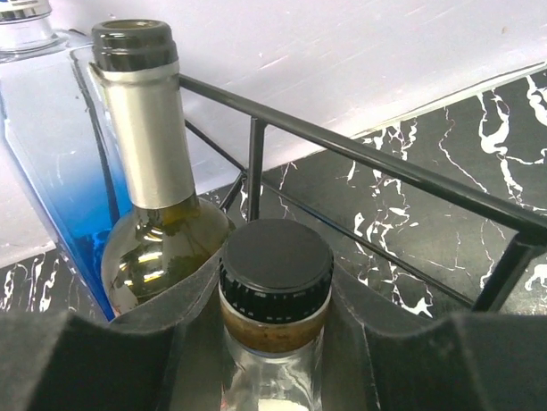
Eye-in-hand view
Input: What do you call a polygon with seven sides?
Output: A heptagon
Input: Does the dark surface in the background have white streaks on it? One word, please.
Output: Yes
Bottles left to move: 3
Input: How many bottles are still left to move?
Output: There are 3 bottles left to move.
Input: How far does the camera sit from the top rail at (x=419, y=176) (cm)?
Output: 8.3
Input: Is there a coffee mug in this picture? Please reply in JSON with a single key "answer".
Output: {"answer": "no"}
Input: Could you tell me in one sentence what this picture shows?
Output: A gripper is at a black-capped clear bottle, with a silver-necked wine bottle, a blue-tinted bottle and a black metal rail behind it on a black surface with white veins.
